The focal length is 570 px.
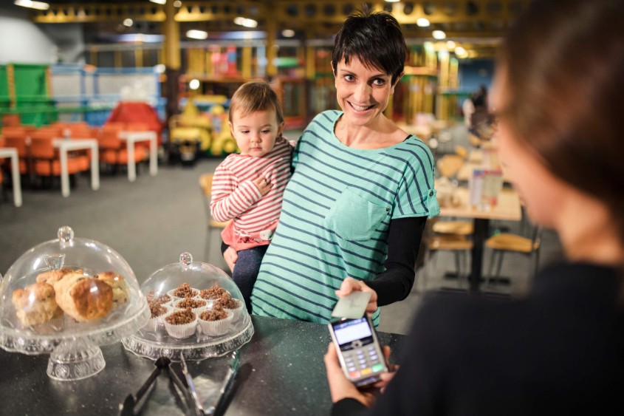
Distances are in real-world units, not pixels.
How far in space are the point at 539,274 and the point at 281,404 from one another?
75 centimetres

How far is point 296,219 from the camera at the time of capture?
1698 mm

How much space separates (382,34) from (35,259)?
1.10 metres

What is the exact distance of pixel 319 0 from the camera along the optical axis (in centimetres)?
1652

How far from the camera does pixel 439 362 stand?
0.60m

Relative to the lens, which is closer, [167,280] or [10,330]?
[10,330]

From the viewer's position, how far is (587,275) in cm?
56

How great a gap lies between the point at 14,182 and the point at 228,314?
7.43 meters

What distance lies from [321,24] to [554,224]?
2302cm

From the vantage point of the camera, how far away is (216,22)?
23516 millimetres

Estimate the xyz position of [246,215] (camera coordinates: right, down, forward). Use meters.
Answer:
(-0.23, 0.03, 2.00)

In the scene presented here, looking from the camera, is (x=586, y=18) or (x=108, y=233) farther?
(x=108, y=233)

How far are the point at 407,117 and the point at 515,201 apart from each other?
18426mm

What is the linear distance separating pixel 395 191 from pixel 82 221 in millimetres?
6306

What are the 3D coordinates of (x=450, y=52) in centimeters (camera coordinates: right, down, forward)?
(793, -895, 3250)

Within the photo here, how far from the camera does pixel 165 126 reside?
13852 mm

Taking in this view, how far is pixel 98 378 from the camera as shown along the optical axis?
1304 mm

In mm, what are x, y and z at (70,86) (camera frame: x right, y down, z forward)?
(-6276, -3147, 14711)

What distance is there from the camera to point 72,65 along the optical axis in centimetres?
1534

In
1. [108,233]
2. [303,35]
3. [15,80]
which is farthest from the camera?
[303,35]

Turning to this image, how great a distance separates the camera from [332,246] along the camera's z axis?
5.36ft

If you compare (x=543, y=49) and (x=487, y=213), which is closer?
(x=543, y=49)

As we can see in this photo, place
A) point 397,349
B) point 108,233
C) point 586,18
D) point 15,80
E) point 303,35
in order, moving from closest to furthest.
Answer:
point 586,18 < point 397,349 < point 108,233 < point 15,80 < point 303,35
